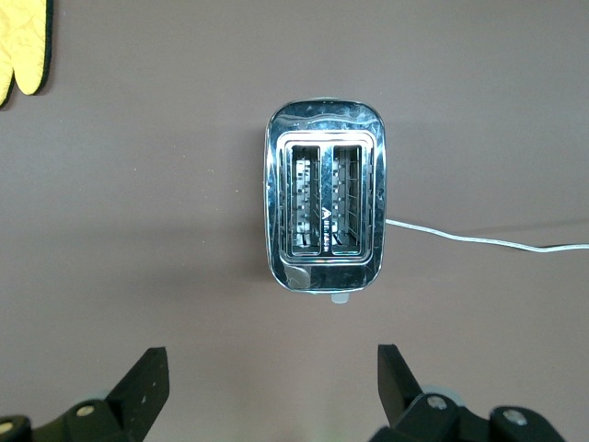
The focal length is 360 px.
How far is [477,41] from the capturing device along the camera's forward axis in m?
0.60

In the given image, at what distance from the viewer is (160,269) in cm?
64.8

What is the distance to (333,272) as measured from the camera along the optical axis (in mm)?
463

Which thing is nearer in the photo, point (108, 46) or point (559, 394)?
point (108, 46)

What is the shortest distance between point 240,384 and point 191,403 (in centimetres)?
10.4

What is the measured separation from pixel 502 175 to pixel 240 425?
0.68 metres

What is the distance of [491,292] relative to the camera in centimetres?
65.9

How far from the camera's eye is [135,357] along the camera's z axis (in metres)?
0.67

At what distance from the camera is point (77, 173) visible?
62.1 cm

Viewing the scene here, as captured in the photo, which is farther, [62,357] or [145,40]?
[62,357]

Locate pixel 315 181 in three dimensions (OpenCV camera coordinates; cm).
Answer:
(2.4, -5.2, 45.9)

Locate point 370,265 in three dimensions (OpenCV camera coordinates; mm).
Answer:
(96, 56, 466)

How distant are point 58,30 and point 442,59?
0.65 metres

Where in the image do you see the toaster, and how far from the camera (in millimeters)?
[325, 207], 457 millimeters

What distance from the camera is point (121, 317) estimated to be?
2.166 feet

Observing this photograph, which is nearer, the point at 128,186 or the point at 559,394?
the point at 128,186

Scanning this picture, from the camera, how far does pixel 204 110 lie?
0.61 metres

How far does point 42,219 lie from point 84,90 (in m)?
0.24
